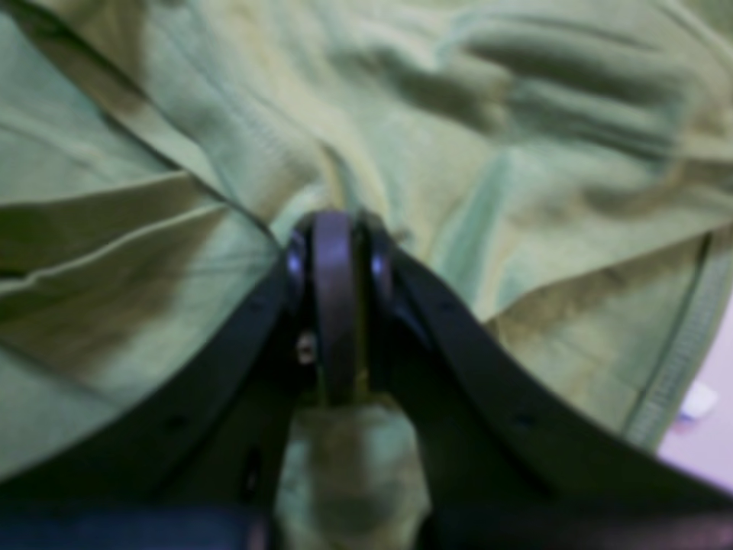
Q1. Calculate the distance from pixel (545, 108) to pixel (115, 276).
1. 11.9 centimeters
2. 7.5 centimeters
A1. 1. 11.9 centimeters

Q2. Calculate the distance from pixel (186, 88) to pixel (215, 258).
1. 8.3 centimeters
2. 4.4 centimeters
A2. 2. 4.4 centimeters

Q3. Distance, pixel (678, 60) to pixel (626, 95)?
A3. 1.3 centimeters

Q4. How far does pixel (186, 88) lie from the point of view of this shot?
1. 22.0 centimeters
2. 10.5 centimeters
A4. 2. 10.5 centimeters

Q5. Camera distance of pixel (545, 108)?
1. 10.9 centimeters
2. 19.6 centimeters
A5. 1. 10.9 centimeters

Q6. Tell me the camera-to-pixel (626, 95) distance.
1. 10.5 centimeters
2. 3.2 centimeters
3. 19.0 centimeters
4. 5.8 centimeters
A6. 1. 10.5 centimeters

